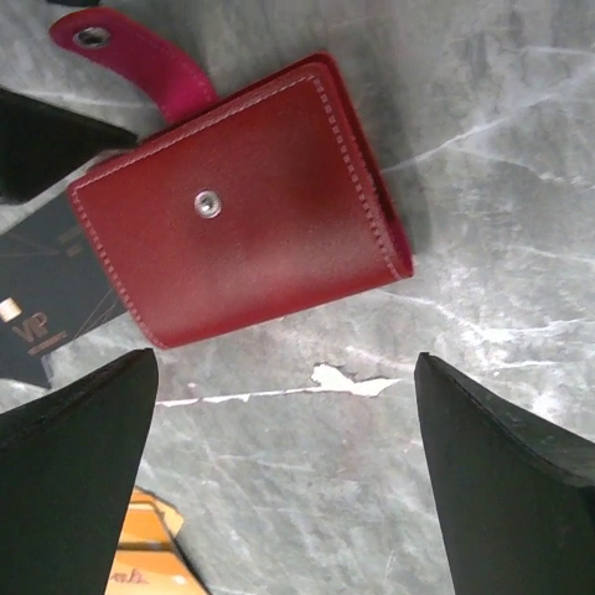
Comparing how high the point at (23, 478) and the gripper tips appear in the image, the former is lower.
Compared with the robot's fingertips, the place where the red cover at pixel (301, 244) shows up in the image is higher.
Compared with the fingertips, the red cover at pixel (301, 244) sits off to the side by 0.4cm right.
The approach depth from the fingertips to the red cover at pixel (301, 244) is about 4.4cm.
